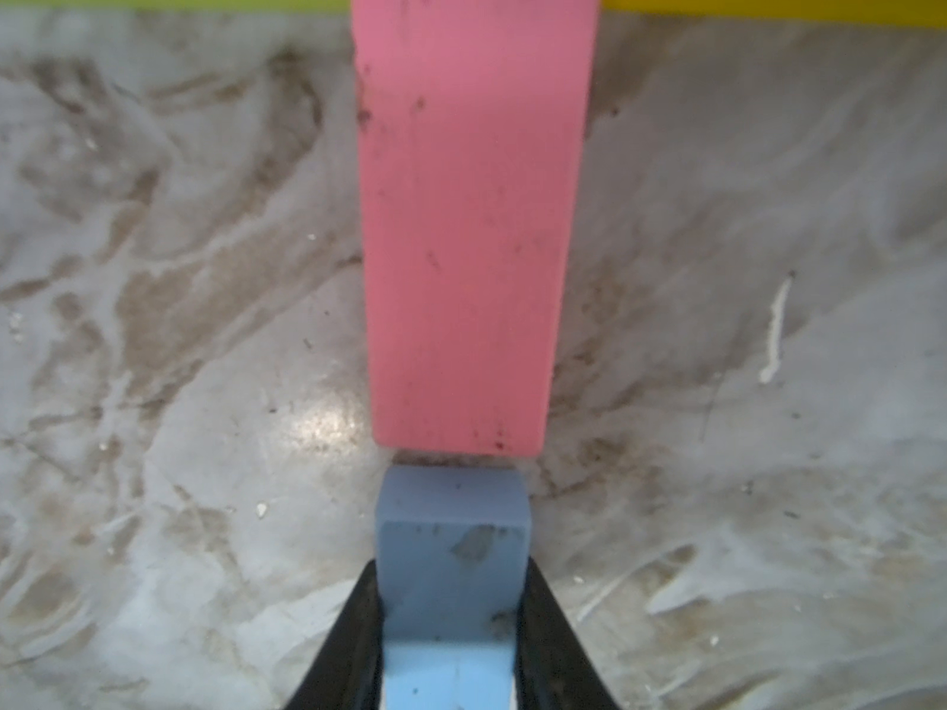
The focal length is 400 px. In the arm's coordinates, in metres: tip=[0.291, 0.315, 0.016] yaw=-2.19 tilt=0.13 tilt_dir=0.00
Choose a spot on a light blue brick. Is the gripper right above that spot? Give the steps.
Light blue brick: at (452, 556)
Spot straight below the gripper: (454, 580)
Offset right in the picture ≈ 0.001 m
Offset up in the picture ≈ 0.023 m
Picture right, in the arm's axes = (cos(yaw), sin(yaw)) = (cos(-2.19), sin(-2.19)) = (-0.580, -0.814)
Picture up, in the arm's axes = (-sin(yaw), cos(yaw)) = (0.814, -0.580)
Move = offset right × picture right + offset up × picture up = 0.001 × (-0.580, -0.814) + 0.023 × (0.814, -0.580) = (0.018, -0.014) m
Target = tip + move = (0.291, 0.315) + (0.018, -0.014) = (0.309, 0.301) m
Distance to move = √(0.018² + (-0.014)²) = 0.023 m
Lined up (within 0.02 m)? 0.023 ≥ 0.02, so no
